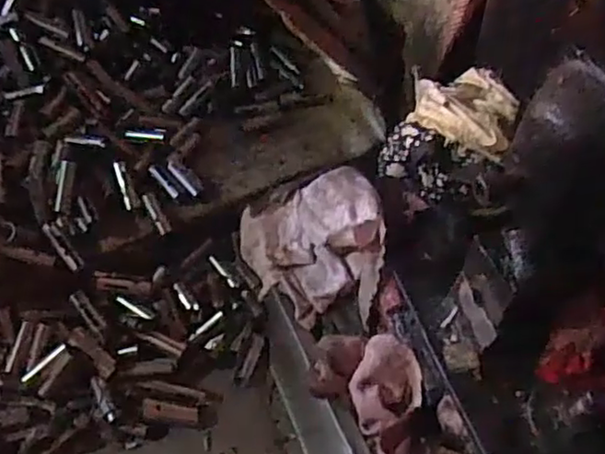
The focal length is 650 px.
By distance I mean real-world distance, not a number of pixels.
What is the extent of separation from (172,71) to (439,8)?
0.741 ft

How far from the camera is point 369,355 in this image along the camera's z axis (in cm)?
40.9

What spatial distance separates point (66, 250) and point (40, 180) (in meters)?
0.056

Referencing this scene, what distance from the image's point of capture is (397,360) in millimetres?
401

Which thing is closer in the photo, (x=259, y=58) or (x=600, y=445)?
(x=600, y=445)

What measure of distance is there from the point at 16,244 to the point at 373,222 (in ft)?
0.785

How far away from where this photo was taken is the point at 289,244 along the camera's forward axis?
19.01 inches

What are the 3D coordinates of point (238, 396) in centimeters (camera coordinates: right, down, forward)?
(-4.5, 12.0, 45.8)

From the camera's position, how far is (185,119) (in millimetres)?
523

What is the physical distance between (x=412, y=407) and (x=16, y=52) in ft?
1.267

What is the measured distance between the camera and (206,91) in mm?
539

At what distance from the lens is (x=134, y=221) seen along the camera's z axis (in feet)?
1.527

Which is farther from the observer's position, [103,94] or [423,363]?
[103,94]

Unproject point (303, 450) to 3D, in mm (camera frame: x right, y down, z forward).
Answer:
(1, 150, 434)

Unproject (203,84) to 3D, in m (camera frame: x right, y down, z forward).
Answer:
(-0.083, -0.120, 0.541)

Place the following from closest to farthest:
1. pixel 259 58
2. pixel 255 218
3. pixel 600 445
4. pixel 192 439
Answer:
1. pixel 600 445
2. pixel 192 439
3. pixel 255 218
4. pixel 259 58

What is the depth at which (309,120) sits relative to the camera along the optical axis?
53.8cm

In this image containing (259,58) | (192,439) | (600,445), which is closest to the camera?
(600,445)

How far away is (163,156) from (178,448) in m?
0.211

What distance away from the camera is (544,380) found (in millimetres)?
379

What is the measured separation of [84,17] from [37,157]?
0.411ft

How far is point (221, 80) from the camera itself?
0.546 m

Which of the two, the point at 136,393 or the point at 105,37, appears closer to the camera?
the point at 136,393
